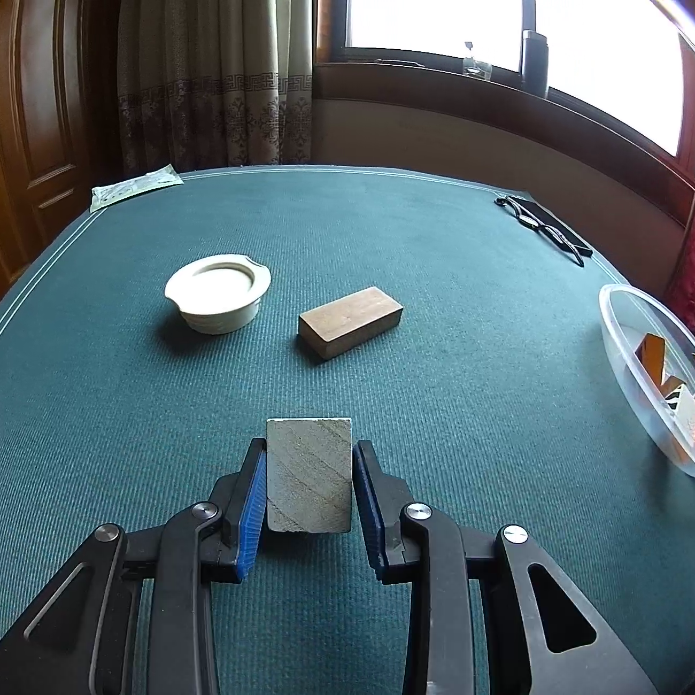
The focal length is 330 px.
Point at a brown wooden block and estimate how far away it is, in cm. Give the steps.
Location: (350, 319)
Endpoints: (341, 297), (360, 344)
Span in the image = √((360 - 341)² + (344 - 297)²) = 51 px
True span ≈ 3.1 cm
Distance = focal length · true span / span in the image = 330 · 3.1 / 51 = 20.1 cm
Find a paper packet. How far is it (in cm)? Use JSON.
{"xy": [134, 184], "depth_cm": 40.4}
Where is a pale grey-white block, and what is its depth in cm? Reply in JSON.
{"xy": [308, 475], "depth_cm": 10.6}
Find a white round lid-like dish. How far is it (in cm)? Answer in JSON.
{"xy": [217, 291], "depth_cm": 18.8}
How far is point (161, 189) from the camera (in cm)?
39.4
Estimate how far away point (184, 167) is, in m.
0.782
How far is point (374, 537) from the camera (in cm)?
7.5
